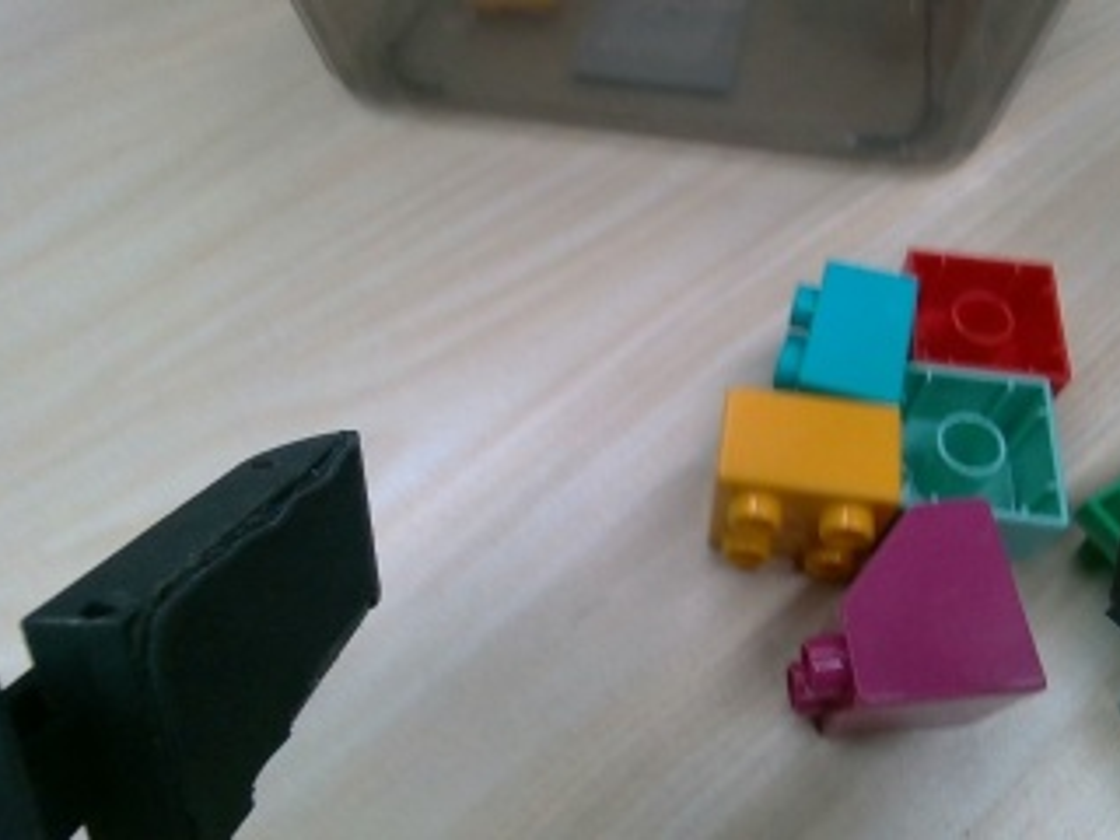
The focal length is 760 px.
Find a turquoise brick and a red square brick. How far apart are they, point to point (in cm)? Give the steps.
Turquoise brick: pixel (855, 327), depth ≈ 14.7 cm
Red square brick: pixel (988, 316), depth ≈ 16.5 cm
Offset in the image plane ≈ 3.4 cm
Depth offset = 16.5 - 14.7 = 1.8 cm
Distance = sqrt(offset in the image plane^2 + depth offset^2) = sqrt(3.4^2 + 1.8^2) = 3.8 cm
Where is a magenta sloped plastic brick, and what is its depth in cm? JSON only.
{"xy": [925, 621], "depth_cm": 11.9}
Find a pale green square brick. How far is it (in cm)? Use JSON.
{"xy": [981, 453], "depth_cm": 15.1}
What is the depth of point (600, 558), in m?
0.156
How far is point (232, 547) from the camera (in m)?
0.065
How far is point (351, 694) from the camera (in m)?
0.142
